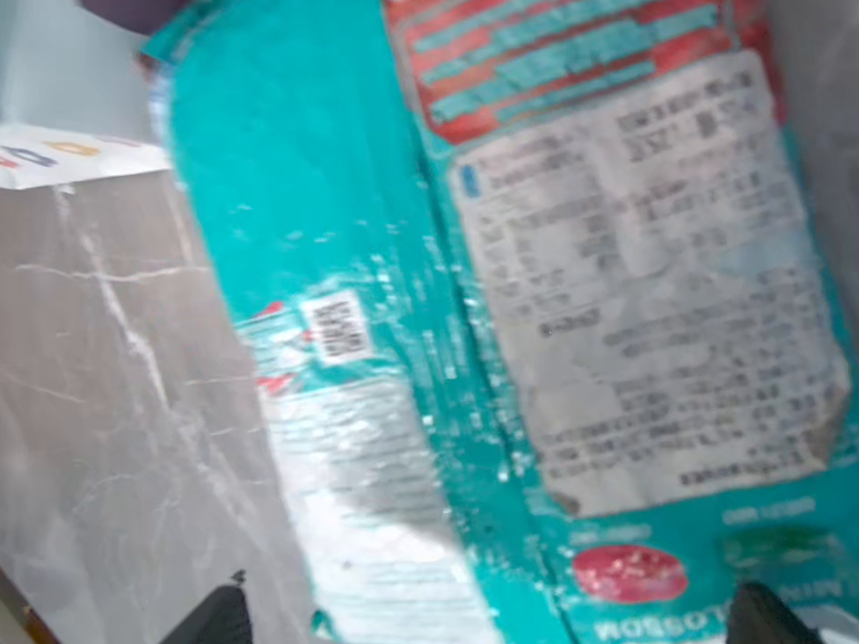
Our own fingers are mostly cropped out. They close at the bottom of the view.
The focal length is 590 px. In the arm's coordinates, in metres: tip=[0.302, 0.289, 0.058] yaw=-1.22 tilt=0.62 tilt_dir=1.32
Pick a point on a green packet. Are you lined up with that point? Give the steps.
Green packet: pixel (485, 142)
Going straight down, the gripper lands at: (512, 578)
Offset right in the picture: about -0.003 m
Offset up in the picture: about 0.070 m
Picture right, in the arm's axes = (cos(yaw), sin(yaw)) = (cos(-1.22), sin(-1.22)) = (0.344, -0.939)
Picture up, in the arm's axes = (-sin(yaw), cos(yaw)) = (0.939, 0.344)
Move = offset right * picture right + offset up * picture up = -0.003 * (0.344, -0.939) + 0.070 * (0.939, 0.344) = (0.065, 0.027) m
Target = tip + move = (0.302, 0.289) + (0.065, 0.027) = (0.367, 0.316) m
Distance to move = sqrt(0.065^2 + 0.027^2) = 0.070 m
Lined up (within 0.02 m)? 0.070 >= 0.02, so no
